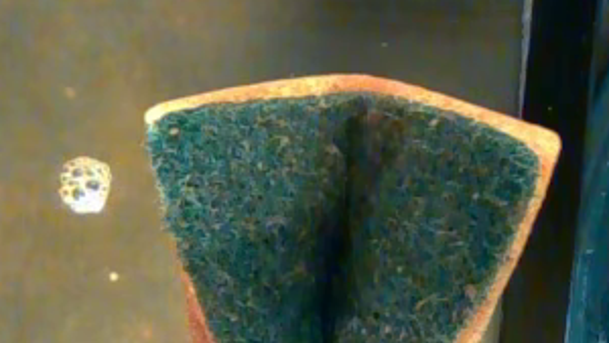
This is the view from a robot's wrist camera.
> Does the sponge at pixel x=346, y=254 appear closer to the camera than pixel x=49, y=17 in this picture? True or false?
True
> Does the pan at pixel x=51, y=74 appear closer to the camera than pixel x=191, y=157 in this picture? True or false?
False
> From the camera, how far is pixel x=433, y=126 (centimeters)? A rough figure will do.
Around 8 cm
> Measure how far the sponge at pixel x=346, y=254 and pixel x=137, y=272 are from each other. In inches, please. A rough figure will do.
Around 5 in
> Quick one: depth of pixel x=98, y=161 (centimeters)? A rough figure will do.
Around 20 cm
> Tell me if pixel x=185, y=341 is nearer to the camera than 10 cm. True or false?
False
